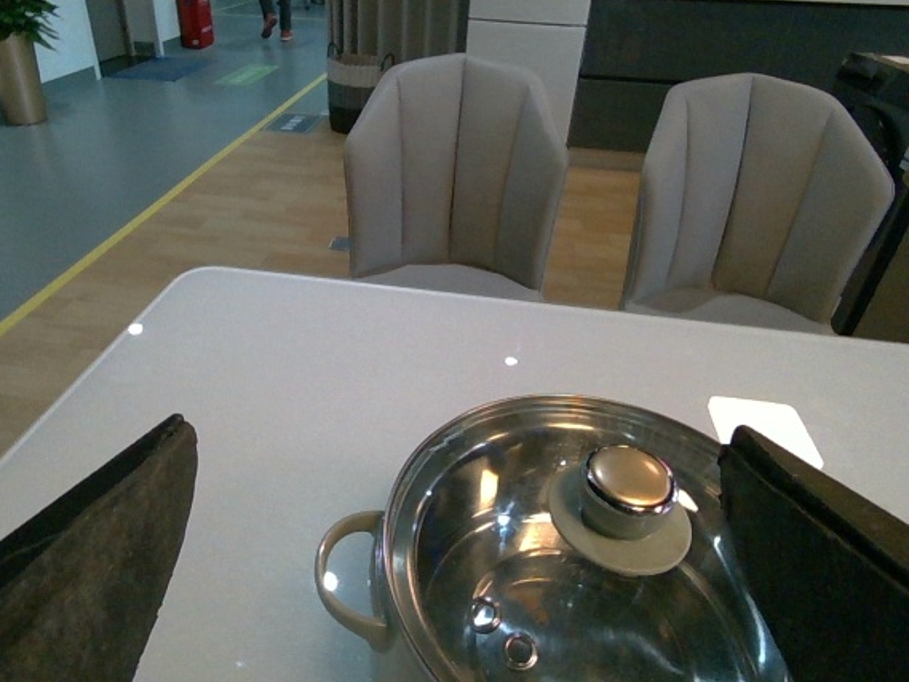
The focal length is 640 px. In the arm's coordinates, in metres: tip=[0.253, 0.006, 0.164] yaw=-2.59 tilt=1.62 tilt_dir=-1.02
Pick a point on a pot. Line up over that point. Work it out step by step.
Pot: at (481, 590)
Spot straight below the gripper: below the picture
Offset right in the picture ≈ 0.055 m
Offset up in the picture ≈ 0.202 m
Picture right, in the arm's axes = (cos(yaw), sin(yaw)) = (cos(-2.59), sin(-2.59)) = (-0.852, -0.524)
Picture up, in the arm's axes = (-sin(yaw), cos(yaw)) = (0.524, -0.852)
Move = offset right × picture right + offset up × picture up = 0.055 × (-0.852, -0.524) + 0.202 × (0.524, -0.852) = (0.059, -0.201) m
New position = tip + move = (0.253, 0.006) + (0.059, -0.201) = (0.312, -0.195) m
Length of the move = √(0.059² + (-0.201)²) = 0.209 m
Lined up before the move (within 0.02 m)? 0.209 ≥ 0.02, so no
